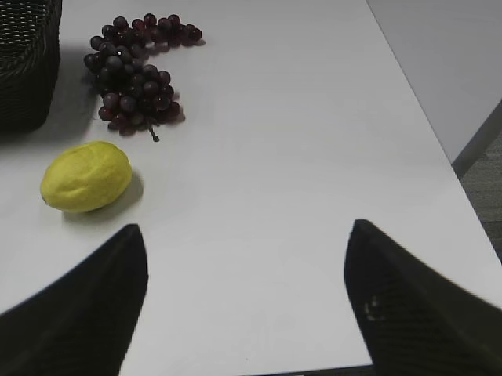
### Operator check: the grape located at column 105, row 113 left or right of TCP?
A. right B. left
B. left

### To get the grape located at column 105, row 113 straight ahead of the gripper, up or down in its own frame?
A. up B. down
B. down

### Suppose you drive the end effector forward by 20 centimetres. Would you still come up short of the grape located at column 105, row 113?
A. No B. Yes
B. Yes

